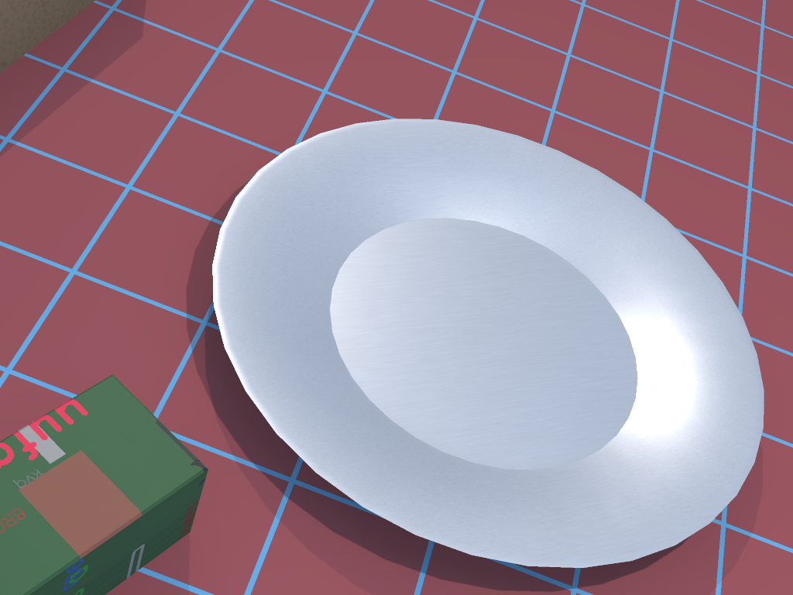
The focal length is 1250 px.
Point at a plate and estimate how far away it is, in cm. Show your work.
Location: (488, 343)
Endpoints: (231, 206), (745, 479)
Size in pixels = sqrt((745 - 231)**2 + (479 - 206)**2) = 582 px
Real size ~ 21.7 cm
Depth = focal length * real size / size in pixels = 1250 * 21.7 / 582 = 46.6 cm
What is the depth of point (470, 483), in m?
0.435
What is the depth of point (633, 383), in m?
0.495
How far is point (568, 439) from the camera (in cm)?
46.7
